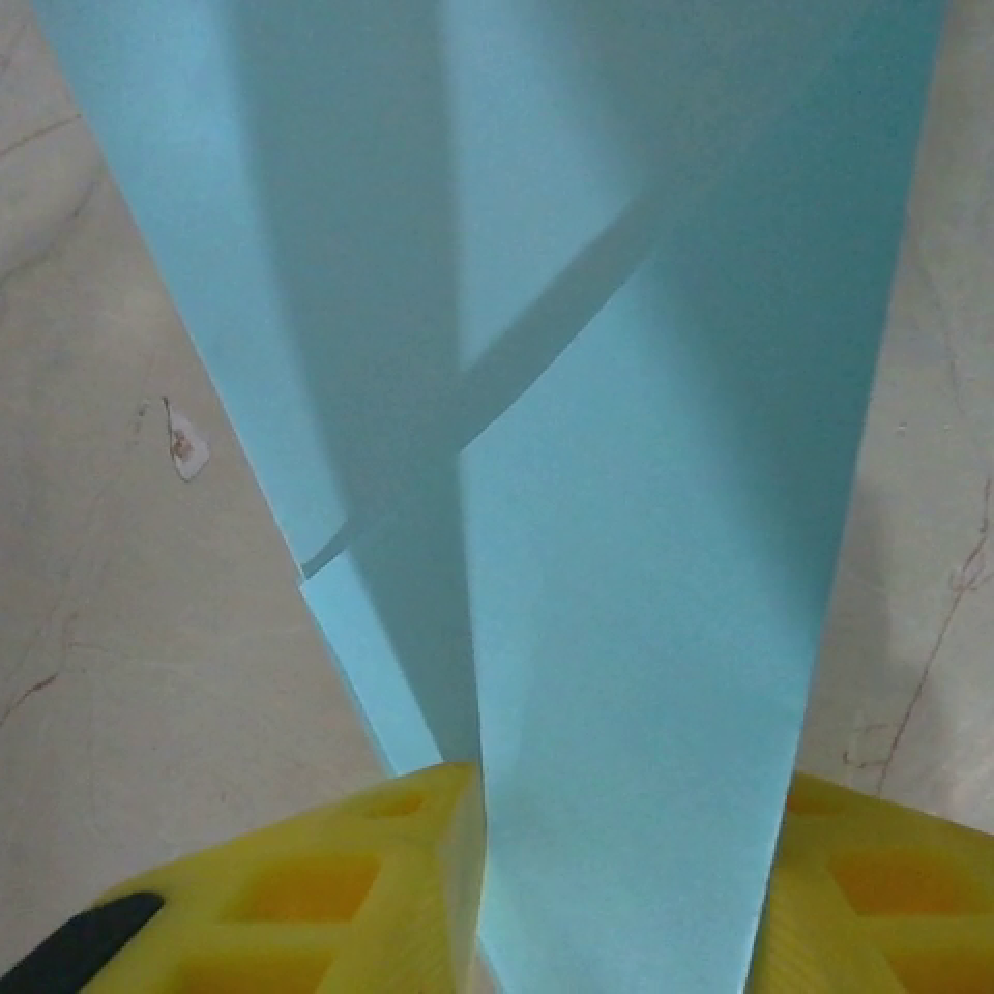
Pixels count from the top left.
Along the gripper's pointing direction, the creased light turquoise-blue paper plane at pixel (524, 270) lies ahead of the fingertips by 4.0 cm.
